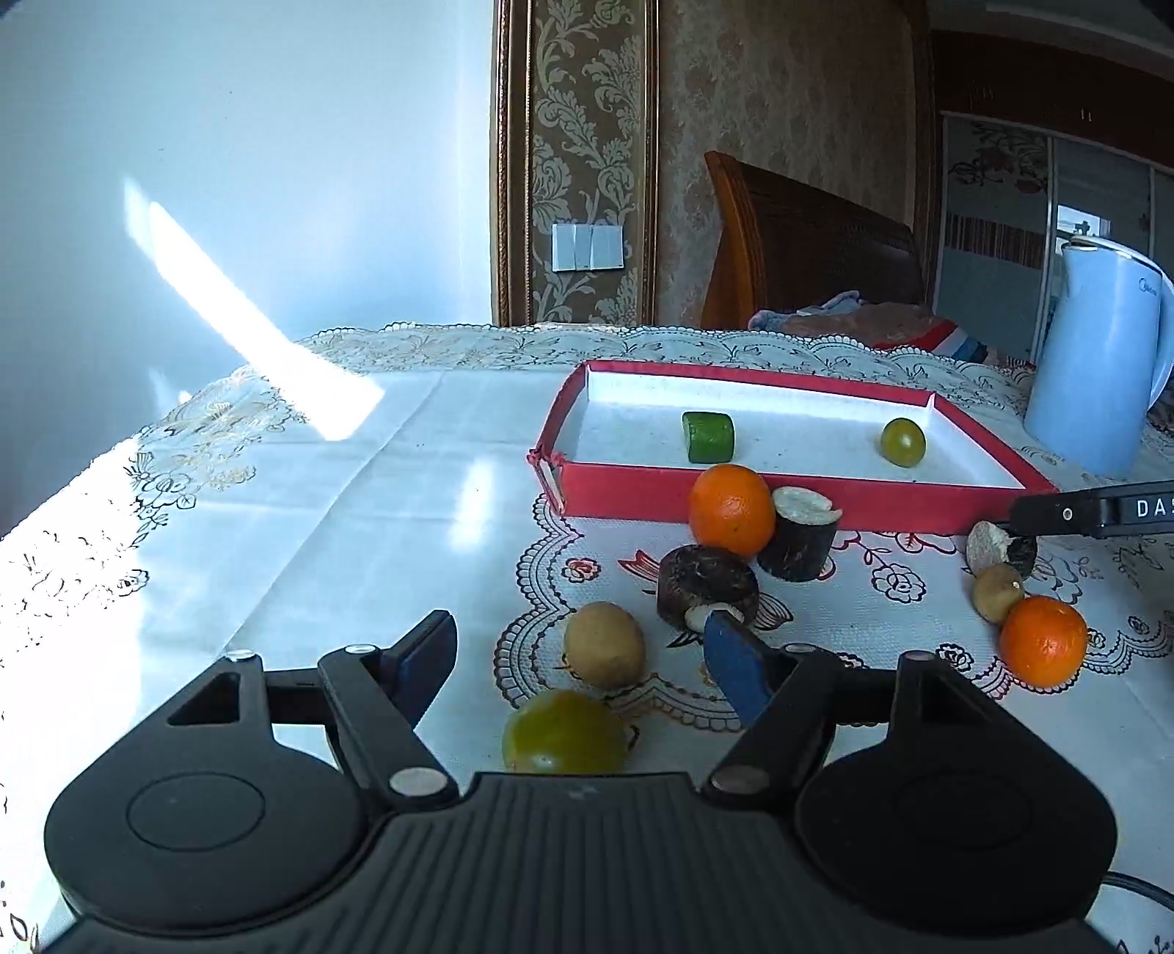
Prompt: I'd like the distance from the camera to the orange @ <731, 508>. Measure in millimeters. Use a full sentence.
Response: The range from the camera to the orange @ <731, 508> is 223 mm.

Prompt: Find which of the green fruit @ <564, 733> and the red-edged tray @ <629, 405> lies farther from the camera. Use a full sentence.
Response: Checking the green fruit @ <564, 733> against the red-edged tray @ <629, 405>, the farther from the camera turns out to be the red-edged tray.

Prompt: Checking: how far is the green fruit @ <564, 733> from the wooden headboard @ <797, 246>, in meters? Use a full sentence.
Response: Measured point to point, the green fruit @ <564, 733> and the wooden headboard @ <797, 246> are 1.537 m apart.

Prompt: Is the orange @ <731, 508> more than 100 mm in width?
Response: no

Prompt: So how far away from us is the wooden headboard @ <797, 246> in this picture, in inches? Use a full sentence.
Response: The wooden headboard @ <797, 246> appears at a camera distance of 52.7 in.

